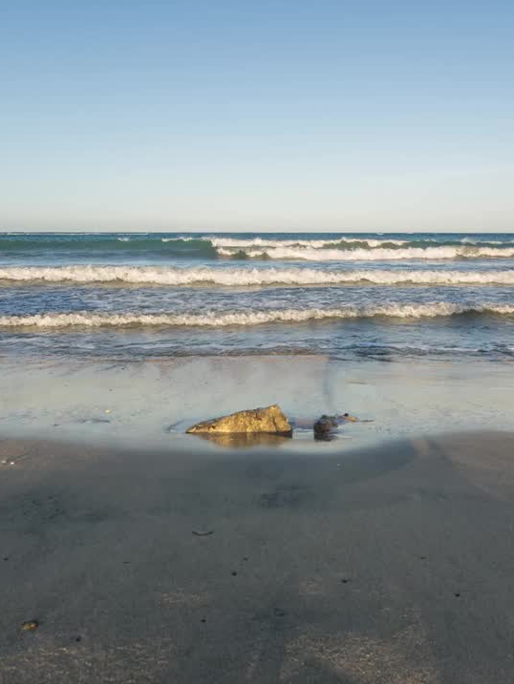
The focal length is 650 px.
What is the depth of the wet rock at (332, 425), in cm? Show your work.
Edge pixels: (313, 439), (348, 413)
Actual size ≈ 35.2 cm
Apparent size = √((348 - 313)² + (439 - 413)²) = 44 px
Depth = focal length × actual size / apparent size = 650 × 35.2 / 44 = 520.0 cm
